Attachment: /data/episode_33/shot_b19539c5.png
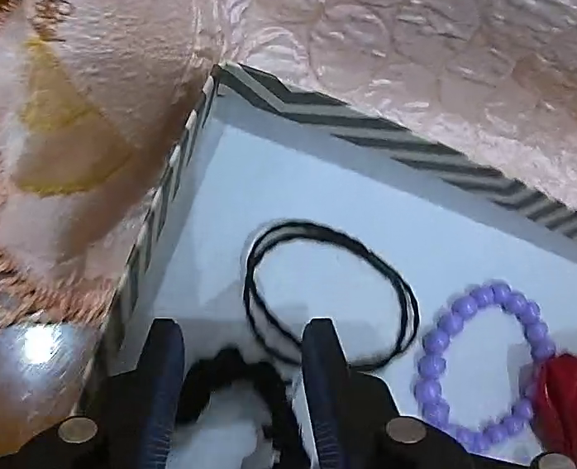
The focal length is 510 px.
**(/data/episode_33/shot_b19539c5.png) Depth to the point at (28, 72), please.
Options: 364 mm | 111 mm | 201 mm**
111 mm

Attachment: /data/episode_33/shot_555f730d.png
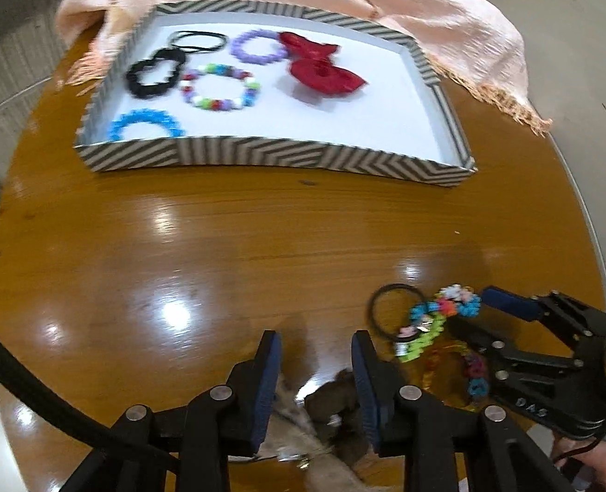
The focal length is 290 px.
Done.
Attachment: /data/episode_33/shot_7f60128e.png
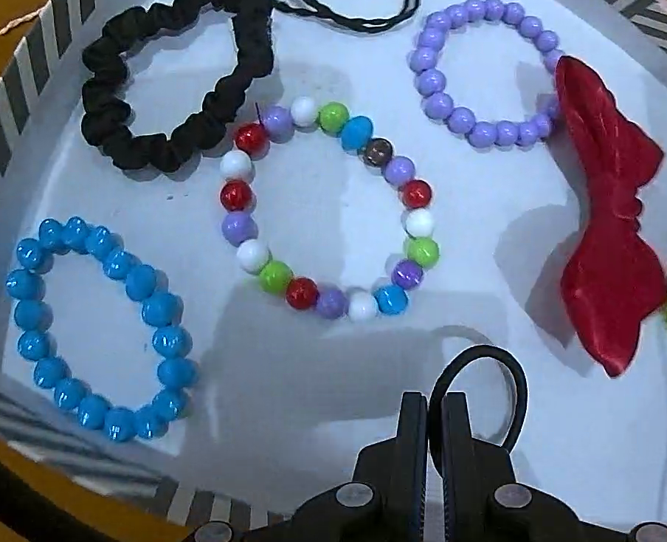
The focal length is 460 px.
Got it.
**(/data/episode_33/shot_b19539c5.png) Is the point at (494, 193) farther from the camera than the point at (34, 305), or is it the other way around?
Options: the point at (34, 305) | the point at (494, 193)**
the point at (494, 193)

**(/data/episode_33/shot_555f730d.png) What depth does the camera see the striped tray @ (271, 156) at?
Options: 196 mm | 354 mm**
196 mm

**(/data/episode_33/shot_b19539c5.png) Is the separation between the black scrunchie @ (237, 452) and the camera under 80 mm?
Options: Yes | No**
No

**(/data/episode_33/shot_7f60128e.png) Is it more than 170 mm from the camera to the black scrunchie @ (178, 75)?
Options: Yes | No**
No

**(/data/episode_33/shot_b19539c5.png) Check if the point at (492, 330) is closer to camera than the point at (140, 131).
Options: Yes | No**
No

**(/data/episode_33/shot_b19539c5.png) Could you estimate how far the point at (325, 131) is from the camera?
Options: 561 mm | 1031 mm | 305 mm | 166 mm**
166 mm

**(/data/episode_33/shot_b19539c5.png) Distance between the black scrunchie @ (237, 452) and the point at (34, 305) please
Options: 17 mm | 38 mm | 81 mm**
81 mm

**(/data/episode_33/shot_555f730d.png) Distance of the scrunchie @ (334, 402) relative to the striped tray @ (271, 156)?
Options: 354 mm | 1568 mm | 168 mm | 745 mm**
168 mm

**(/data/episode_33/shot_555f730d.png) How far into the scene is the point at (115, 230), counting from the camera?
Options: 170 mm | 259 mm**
170 mm

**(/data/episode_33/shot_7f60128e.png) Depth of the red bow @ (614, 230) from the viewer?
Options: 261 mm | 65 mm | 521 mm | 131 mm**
131 mm

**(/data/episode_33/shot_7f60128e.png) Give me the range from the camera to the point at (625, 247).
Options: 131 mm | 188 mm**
131 mm

